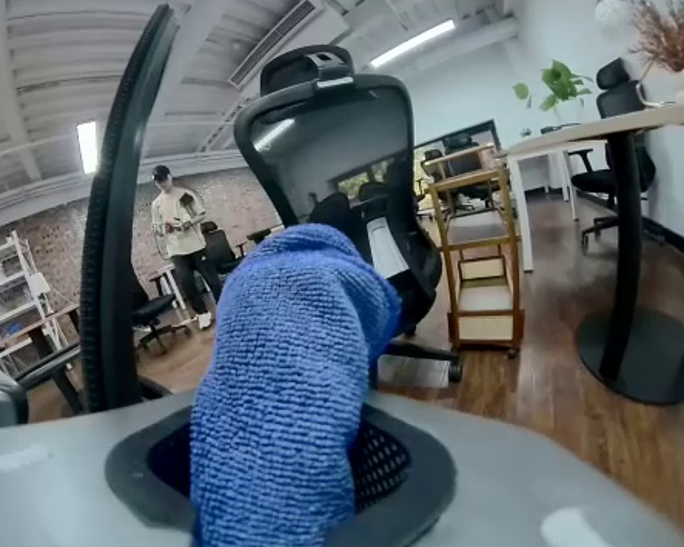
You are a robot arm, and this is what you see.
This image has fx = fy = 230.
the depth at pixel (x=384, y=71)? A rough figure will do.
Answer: It's about 320 centimeters away.
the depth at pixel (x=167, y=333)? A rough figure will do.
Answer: It's about 209 centimeters away.
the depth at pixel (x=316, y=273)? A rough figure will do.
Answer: It's about 7 centimeters away.
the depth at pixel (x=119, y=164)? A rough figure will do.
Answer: It's about 8 centimeters away.
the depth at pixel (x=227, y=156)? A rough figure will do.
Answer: It's about 412 centimeters away.
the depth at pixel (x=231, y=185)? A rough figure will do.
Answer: It's about 457 centimeters away.
